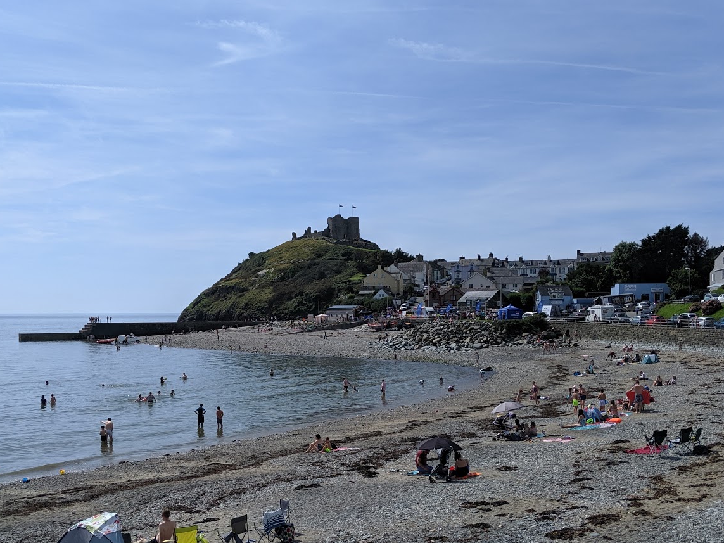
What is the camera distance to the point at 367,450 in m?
25.0

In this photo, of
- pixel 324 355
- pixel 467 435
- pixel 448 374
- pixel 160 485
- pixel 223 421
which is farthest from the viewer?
pixel 324 355

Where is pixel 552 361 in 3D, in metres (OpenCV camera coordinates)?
(17.11, 8.18, 56.35)

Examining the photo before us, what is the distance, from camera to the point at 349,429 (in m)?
31.6

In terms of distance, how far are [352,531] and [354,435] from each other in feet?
48.8

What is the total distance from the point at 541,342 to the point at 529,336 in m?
3.10

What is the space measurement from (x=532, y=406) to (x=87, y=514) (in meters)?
22.8

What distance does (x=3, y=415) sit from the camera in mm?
40996

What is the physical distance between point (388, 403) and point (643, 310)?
4726cm

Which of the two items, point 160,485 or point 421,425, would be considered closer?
point 160,485

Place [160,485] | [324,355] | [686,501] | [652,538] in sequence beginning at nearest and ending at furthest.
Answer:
1. [652,538]
2. [686,501]
3. [160,485]
4. [324,355]

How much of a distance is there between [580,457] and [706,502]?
6174mm

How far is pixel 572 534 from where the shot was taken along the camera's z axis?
504 inches

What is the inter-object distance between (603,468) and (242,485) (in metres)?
11.5

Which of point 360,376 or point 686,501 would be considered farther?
point 360,376

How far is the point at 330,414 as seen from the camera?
3831 centimetres

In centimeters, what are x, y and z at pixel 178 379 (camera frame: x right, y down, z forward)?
(-1707, 1013, 5903)

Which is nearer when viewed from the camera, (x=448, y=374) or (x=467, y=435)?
(x=467, y=435)

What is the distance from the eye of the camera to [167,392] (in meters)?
50.3

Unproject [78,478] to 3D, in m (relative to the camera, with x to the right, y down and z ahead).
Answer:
(-11.01, 8.06, 24.49)

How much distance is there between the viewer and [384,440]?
27191mm

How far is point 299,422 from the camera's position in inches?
1410

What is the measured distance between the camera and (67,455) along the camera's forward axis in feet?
96.4
